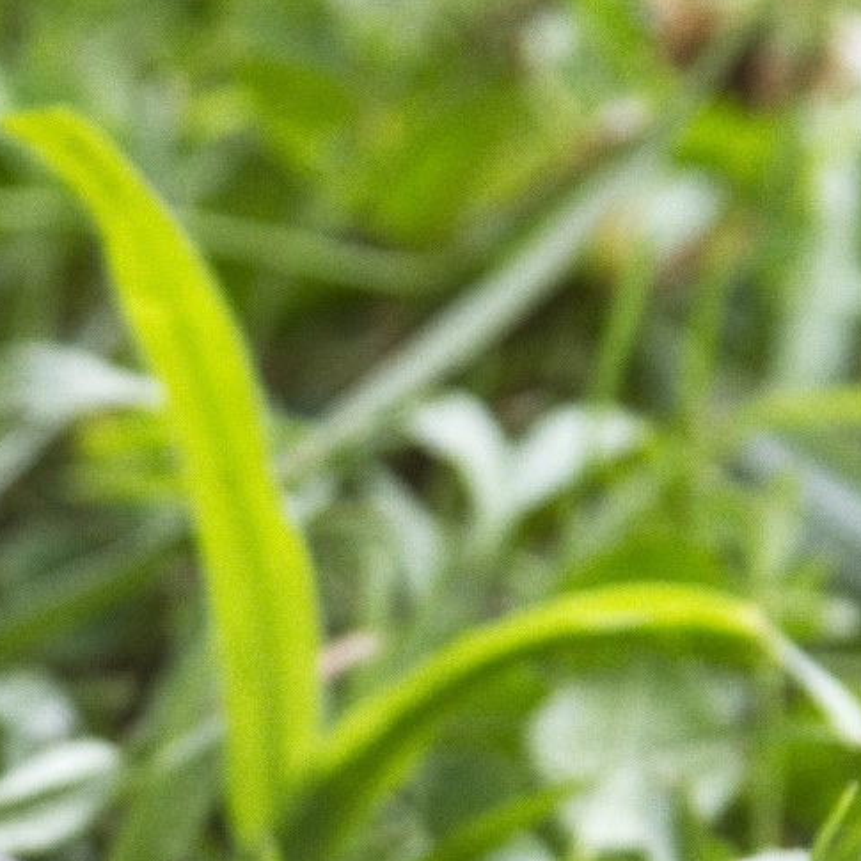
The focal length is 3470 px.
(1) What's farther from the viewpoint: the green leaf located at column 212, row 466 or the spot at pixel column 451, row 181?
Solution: spot at pixel column 451, row 181
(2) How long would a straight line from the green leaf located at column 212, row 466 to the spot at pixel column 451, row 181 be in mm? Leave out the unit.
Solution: 100
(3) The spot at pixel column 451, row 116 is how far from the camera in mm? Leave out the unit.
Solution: 354
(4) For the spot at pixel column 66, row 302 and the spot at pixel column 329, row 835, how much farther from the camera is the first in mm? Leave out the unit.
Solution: 85
